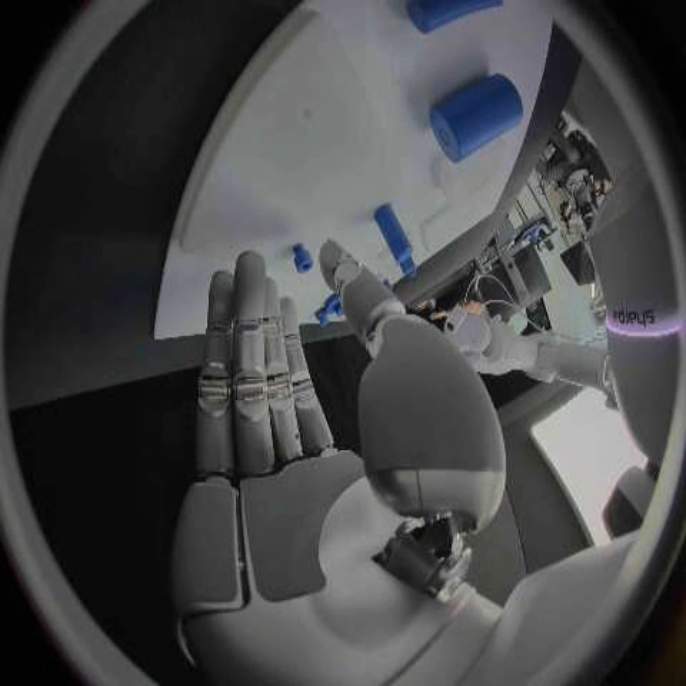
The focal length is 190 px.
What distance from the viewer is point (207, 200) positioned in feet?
0.23

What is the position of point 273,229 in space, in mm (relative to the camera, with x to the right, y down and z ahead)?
(-43, -61, 116)

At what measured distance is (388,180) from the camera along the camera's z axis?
12.6 centimetres

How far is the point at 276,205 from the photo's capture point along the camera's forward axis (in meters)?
0.10

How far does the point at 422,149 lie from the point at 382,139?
41 mm

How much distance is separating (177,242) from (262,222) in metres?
0.05

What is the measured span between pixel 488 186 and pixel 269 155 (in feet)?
0.89

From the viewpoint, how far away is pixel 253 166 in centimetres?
7.3

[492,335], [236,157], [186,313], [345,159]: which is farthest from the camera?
[492,335]

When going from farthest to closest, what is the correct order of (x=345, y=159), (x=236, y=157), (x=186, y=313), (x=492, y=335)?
(x=492, y=335) → (x=186, y=313) → (x=345, y=159) → (x=236, y=157)

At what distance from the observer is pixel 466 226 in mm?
284

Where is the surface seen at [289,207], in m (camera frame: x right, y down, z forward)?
(-0.031, -0.068, 0.109)

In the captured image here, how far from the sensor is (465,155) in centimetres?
8.3

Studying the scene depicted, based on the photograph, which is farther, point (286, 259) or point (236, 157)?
point (286, 259)

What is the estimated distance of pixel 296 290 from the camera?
0.696 ft

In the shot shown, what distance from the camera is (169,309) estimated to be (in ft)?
0.37

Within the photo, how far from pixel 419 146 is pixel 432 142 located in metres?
0.01

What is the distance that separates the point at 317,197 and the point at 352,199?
0.099 feet

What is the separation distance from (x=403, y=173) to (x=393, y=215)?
0.095ft

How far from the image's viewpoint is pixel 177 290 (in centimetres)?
10.5

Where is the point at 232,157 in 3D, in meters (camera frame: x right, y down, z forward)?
(-0.048, -0.066, 0.063)

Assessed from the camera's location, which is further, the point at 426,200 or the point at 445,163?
the point at 426,200

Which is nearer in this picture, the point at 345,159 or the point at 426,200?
the point at 345,159
